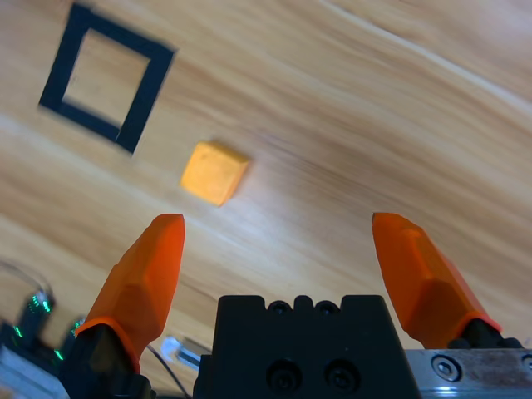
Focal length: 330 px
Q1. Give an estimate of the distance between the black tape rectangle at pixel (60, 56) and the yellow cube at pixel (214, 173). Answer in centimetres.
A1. 18 centimetres

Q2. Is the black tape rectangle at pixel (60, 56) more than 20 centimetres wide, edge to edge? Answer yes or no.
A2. no

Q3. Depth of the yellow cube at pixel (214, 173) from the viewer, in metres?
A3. 0.26 metres

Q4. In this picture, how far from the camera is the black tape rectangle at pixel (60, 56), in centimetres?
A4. 29 centimetres

